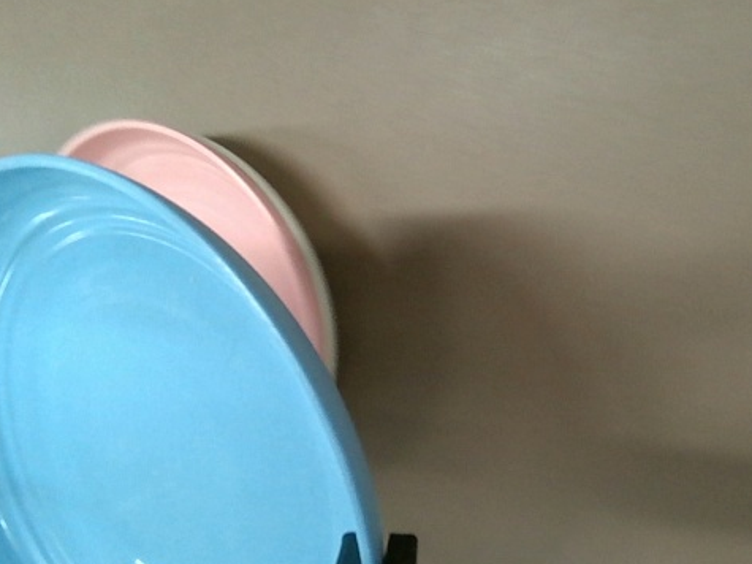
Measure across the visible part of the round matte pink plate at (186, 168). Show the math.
Actual size ≈ 13.9 cm
Edges: (109, 122), (329, 300)
Apparent size = sqrt((329 - 109)^2 + (300 - 122)^2) = 283 px
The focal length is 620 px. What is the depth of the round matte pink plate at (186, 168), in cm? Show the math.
Distance = focal length * actual size / apparent size = 620 * 13.9 / 283 = 30.5 cm
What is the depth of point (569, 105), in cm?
23.6
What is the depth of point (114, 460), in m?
0.195
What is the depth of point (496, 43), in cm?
24.2
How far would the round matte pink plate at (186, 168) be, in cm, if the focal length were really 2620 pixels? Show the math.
Distance = focal length * actual size / apparent size = 2620 * 13.9 / 283 = 128.7 cm
